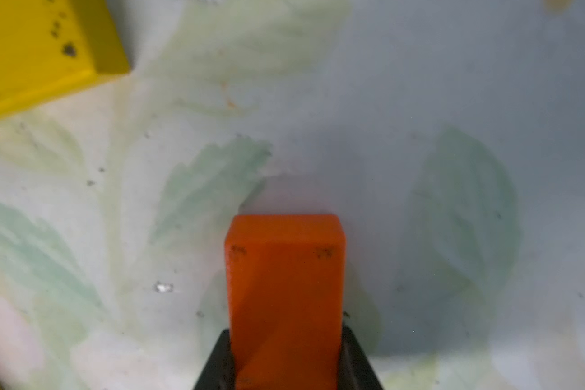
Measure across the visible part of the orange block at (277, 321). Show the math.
Real size ≈ 2.8 cm
Endpoints: (230, 321), (341, 321)
Size in pixels = 341 - 230 = 111 px
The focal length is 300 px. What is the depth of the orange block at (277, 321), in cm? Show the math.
Distance = focal length · real size / size in pixels = 300 · 2.8 / 111 = 7.6 cm
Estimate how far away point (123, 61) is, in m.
0.07
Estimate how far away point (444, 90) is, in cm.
7.2
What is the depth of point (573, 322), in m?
0.09
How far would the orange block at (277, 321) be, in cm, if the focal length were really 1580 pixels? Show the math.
Distance = focal length · real size / size in pixels = 1580 · 2.8 / 111 = 39.9 cm
